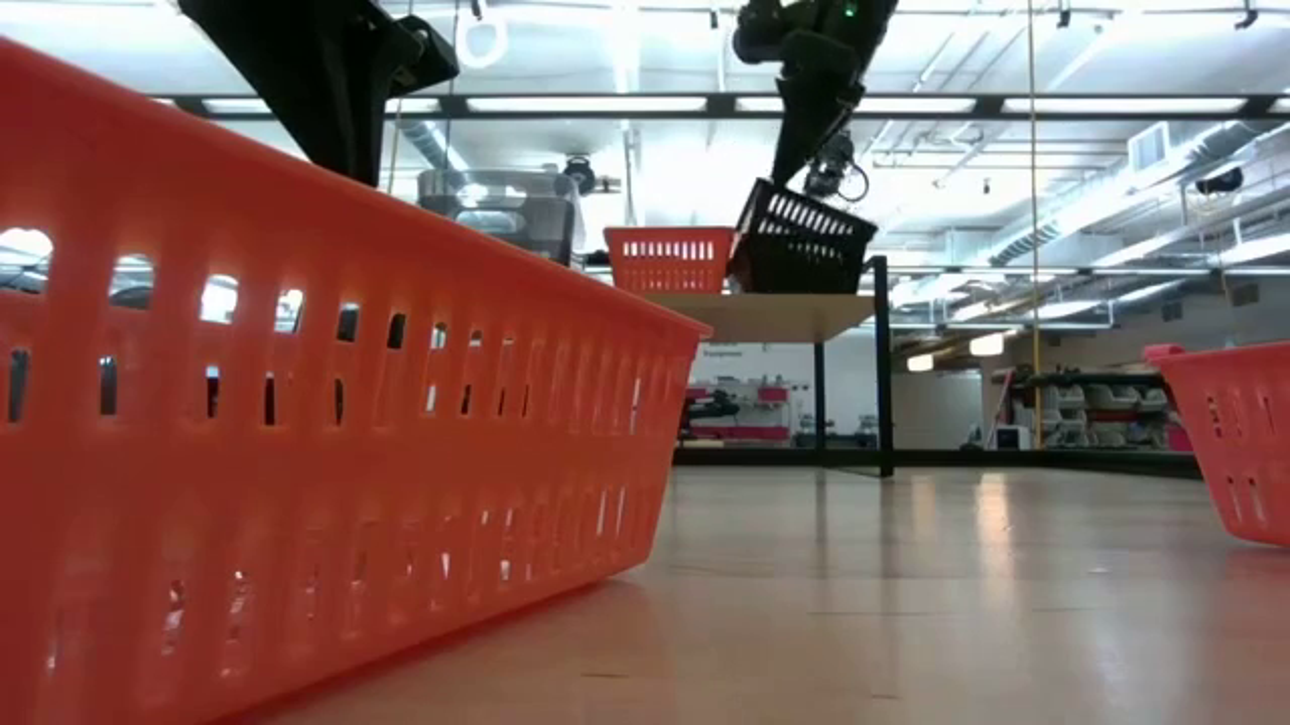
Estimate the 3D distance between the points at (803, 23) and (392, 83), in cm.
28.2
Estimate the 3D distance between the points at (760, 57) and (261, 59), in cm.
43.3
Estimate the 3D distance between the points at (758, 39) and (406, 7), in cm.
30.6
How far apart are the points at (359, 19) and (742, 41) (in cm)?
33.7
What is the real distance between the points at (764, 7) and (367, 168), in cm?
36.6
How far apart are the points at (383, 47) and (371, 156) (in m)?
0.05
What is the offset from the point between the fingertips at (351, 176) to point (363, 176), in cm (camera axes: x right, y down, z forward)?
0.2, -0.2, 0.7
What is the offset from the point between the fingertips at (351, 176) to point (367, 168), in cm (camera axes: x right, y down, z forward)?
0.4, -0.5, 0.7
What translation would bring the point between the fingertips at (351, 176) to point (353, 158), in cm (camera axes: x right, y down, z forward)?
-0.2, -1.0, 0.7
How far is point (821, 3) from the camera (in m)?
0.52
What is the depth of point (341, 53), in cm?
29.1
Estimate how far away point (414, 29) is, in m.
0.34
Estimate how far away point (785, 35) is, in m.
0.46
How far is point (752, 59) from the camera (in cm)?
57.9
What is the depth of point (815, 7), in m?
0.52
